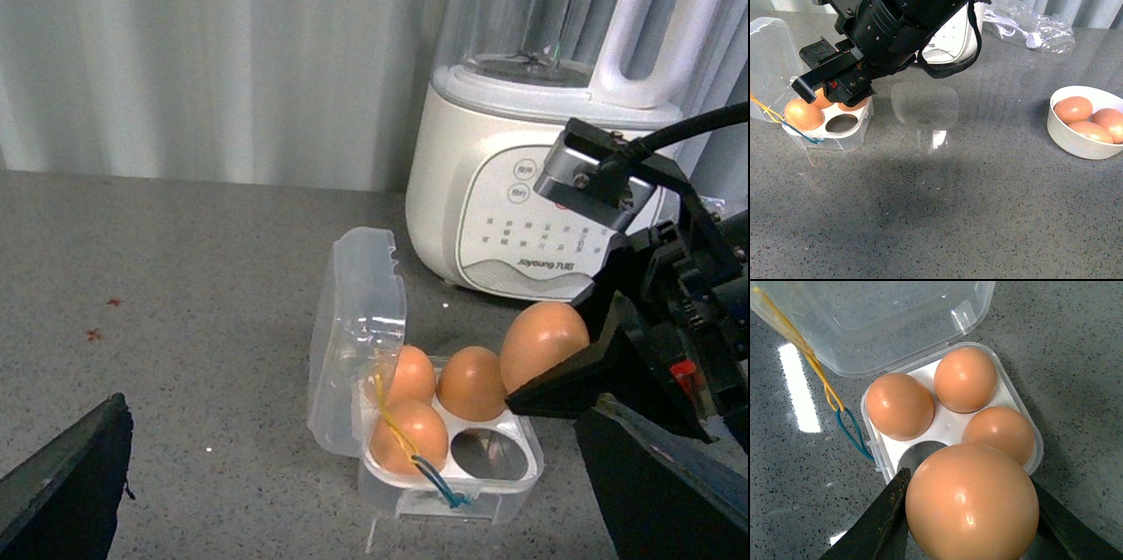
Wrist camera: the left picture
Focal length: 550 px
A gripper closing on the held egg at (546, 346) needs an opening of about 4.7 centimetres.
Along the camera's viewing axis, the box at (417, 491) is 28.7 centimetres out.
